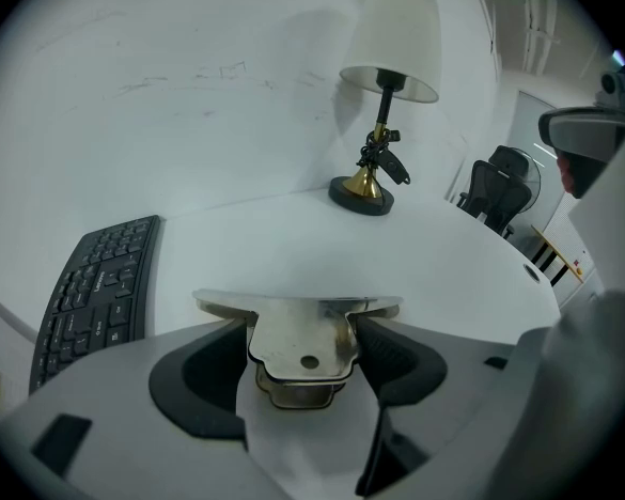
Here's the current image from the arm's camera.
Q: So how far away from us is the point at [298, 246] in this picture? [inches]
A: ~7.8 inches
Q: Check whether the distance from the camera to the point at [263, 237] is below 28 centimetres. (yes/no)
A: yes
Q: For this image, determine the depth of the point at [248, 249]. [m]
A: ~0.180 metres
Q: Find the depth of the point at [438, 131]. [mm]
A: ~479 millimetres
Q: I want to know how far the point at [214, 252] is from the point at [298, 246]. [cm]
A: ~10.0 centimetres
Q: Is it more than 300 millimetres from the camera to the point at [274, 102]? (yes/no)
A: no
